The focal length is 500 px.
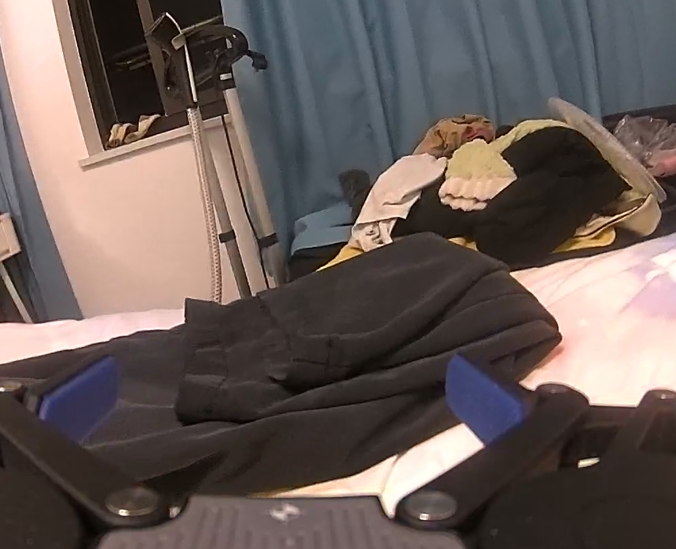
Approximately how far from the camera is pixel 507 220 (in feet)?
3.077

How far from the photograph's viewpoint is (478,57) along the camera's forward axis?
131.7 centimetres

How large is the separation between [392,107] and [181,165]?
2.377 ft

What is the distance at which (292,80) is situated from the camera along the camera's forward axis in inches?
54.79

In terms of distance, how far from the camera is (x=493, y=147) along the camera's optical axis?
1.085 metres

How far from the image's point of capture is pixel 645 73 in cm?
125.2

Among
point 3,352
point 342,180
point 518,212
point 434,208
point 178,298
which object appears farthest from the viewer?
point 178,298

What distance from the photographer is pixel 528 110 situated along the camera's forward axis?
136.0cm

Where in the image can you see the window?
(132, 4)

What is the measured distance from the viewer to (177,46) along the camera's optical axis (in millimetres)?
1111

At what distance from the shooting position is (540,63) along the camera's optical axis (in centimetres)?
128.5

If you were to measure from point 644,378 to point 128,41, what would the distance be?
6.148 feet

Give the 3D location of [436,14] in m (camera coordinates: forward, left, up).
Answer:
(1.293, -0.298, 0.736)

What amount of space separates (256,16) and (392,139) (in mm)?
540

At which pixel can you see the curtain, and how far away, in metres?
(463, 4), 1.266 metres

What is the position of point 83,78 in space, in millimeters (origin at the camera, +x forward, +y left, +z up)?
(1609, 941, 728)

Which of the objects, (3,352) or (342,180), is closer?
(3,352)

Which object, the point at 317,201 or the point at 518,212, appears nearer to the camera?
the point at 518,212

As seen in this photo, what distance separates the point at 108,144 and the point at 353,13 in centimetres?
103.0
